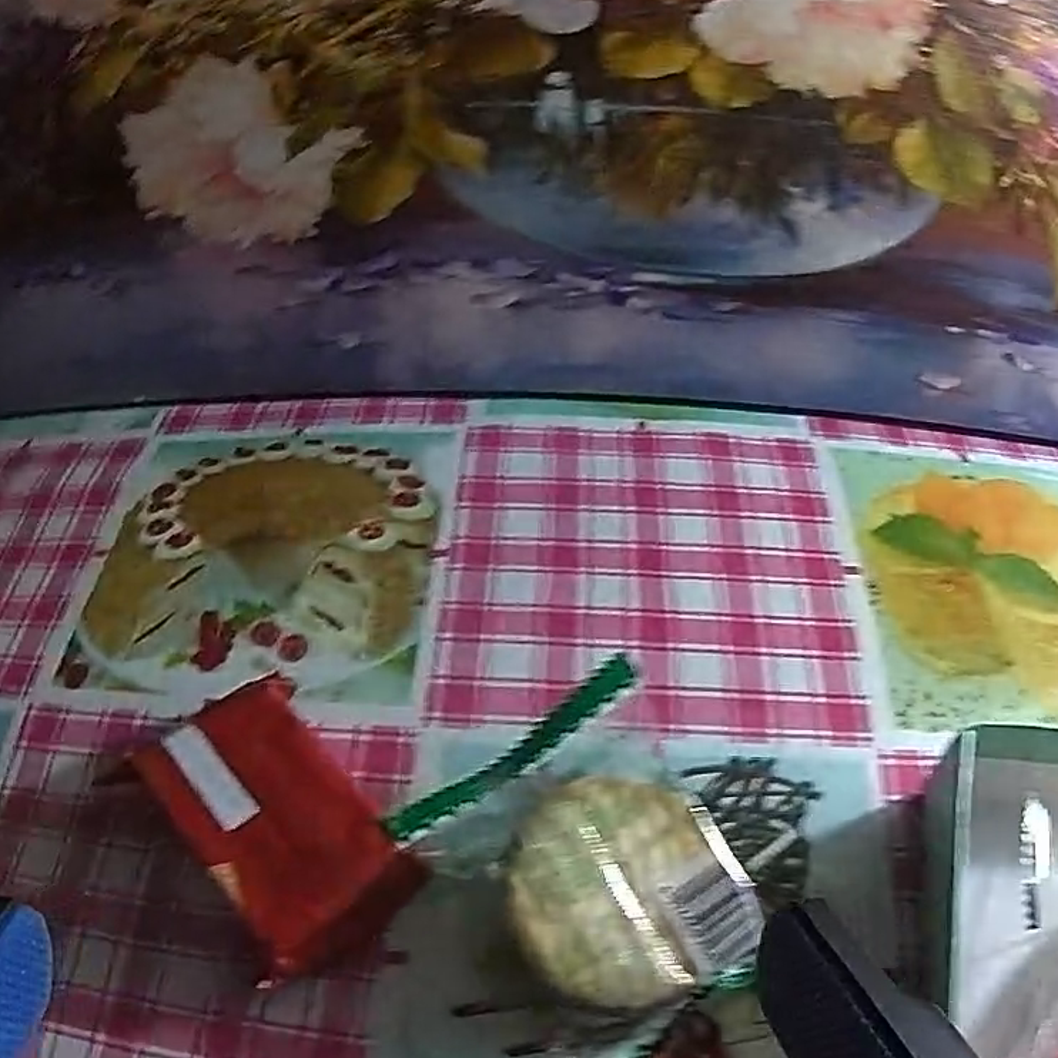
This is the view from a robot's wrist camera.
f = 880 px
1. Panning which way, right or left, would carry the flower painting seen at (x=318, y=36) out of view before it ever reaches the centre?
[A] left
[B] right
[B] right
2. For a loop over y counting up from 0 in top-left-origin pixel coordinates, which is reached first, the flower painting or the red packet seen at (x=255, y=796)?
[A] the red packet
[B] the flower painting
[B] the flower painting
